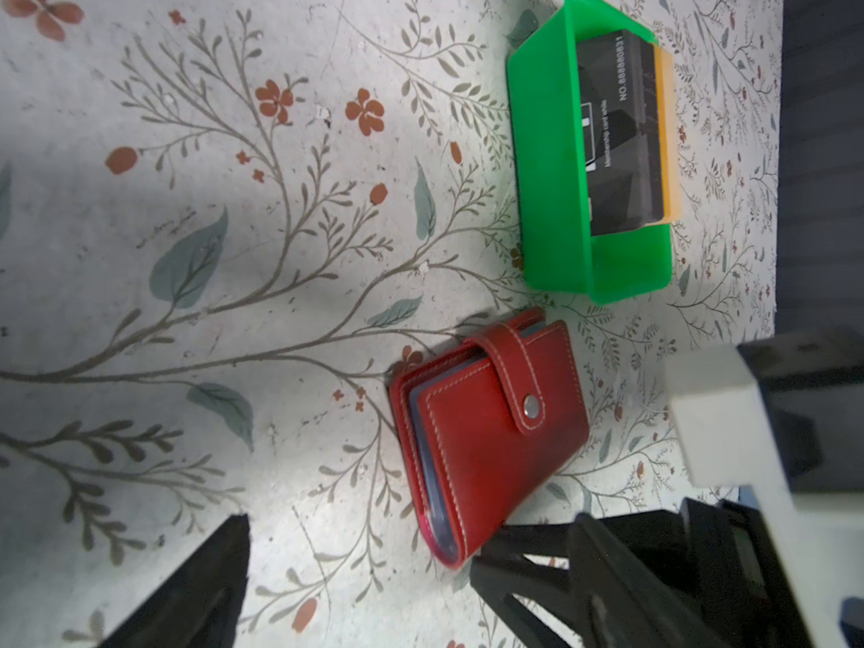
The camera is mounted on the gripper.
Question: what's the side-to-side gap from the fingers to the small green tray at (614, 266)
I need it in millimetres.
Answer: 132 millimetres to the right

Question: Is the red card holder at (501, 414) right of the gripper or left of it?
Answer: right

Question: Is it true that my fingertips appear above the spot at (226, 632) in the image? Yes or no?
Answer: yes

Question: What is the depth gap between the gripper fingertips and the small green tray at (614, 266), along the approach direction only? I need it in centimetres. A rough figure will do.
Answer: 17 centimetres

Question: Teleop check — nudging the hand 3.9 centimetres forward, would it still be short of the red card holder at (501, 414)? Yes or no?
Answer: yes

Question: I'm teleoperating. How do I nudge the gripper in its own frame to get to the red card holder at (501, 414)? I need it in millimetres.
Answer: 43 millimetres to the right, then 25 millimetres down, then 73 millimetres forward

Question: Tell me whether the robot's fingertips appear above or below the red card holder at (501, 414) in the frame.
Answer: below

